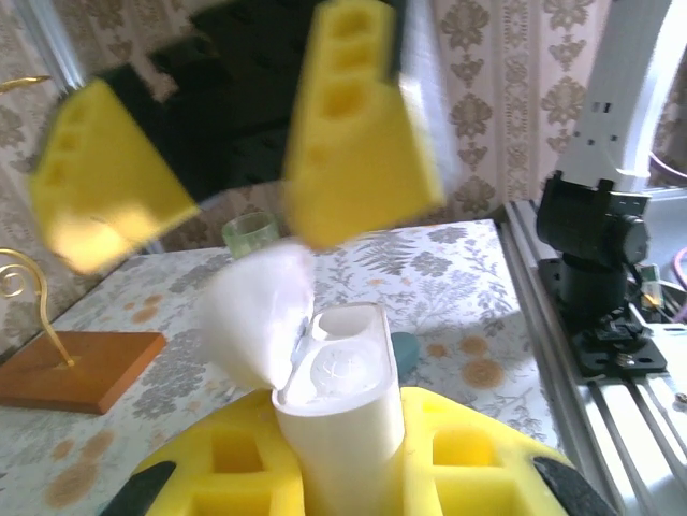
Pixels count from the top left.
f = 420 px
Report the depth value at the surface at 102,160. Give it in metres. A rough figure will do. Number only.
0.13
Of the two, the surface at 574,235 and the case seen at 341,403, which is closest to the camera?
case seen at 341,403
What's the z-distance of the surface at 641,346 from the camera, in metres? A rough figure will do. Number only.
0.38
Are the camera and the surface at 337,225 separated by more than 0.04 m?
yes
How far from the case seen at 341,403 is the surface at 574,235, in metres? A rough figure will do. Number only.
0.38
Tell me if the surface at 425,357 is nearer to the camera than 0.2 m.
no
Say whether the surface at 272,16 sits closer to the lens than the surface at 323,294 does.
yes
